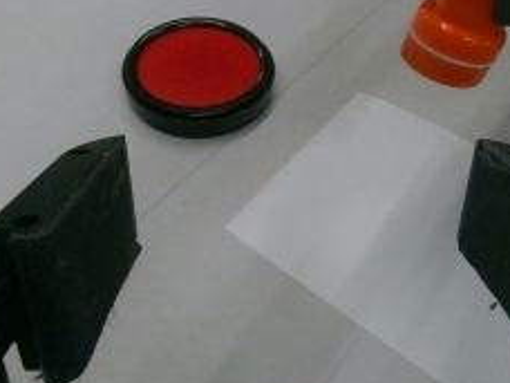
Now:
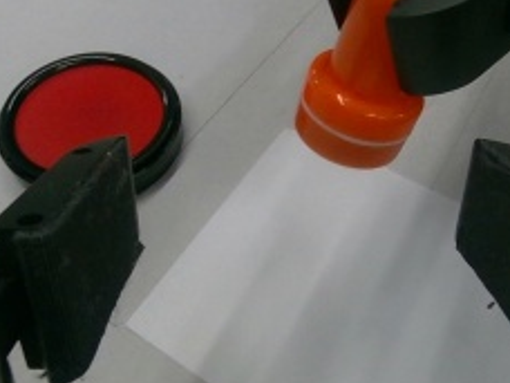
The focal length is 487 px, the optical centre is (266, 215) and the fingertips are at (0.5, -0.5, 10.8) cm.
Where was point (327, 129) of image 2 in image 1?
[431, 51]
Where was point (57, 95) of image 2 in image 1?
[173, 47]
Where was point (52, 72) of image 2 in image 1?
[171, 29]
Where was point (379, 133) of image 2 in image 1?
[471, 55]
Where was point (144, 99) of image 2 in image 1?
[244, 57]
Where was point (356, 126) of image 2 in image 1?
[455, 48]
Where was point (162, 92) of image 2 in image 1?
[259, 53]
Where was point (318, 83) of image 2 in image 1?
[427, 17]
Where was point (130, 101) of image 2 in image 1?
[233, 58]
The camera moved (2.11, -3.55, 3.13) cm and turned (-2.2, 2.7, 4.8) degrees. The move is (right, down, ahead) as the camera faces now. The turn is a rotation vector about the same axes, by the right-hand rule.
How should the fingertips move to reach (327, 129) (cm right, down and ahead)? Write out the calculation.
Same point in image 1: (431, 51)
Lens distortion: small
Corrected for the turn = (431, 51) rotated by (2.2, -2.7, -4.8) degrees = (393, 20)
Parallax in y = 20 - 129 = -109 px
Pixels from centre = 20 - 215 = -195 px
Depth = (focal length · move down - pixels from centre · move ahead) / parallax = (487 · (-3.55) - (-195) · 3.13) / (-109) = (-1728.85 - (-610.35)) / (-109) = -1118.5 / (-109) = 10.3 cm
Right of the camera = (x - centre x) · depth / focal length = (327 - 266) · 10.3 / 487 = 1.3 cm
Down from the camera = (y - centre y) · depth / focal length = (129 - 215) · 10.3 / 487 = -1.8 cm
Offset = (right, down, depth) - fingertips = (1.3, -1.8, 10.3) - (0.5, -0.5, 10.8) = (0.8, -1.3, -0.5) cm
Between the fingers? maybe
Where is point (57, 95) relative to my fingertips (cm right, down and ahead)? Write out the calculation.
Same point in image 1: (173, 47)
Lens distortion: small
Corrected for the turn = (173, 47) rotated by (2.2, -2.7, -4.8) degrees = (133, 33)
Parallax in x = 133 - 57 = 76 px
Pixels from centre = 133 - 266 = -133 px
Depth = (focal length · move right - pixels from centre · move ahead) / parallax = (487 · 2.11 - (-133) · 3.13) / 76 = (1027.57 - (-416.29)) / 76 = 1443.86 / 76 = 19.0 cm
Right of the camera = (x - centre x) · depth / focal length = (57 - 266) · 19.0 / 487 = -8.2 cm
Down from the camera = (y - centre y) · depth / focal length = (95 - 215) · 19.0 / 487 = -4.7 cm
Offset = (right, down, depth) - fingertips = (-8.2, -4.7, 19.0) - (0.5, -0.5, 10.8) = (-8.7, -4.2, 8.2) cm
Between the fingers? no
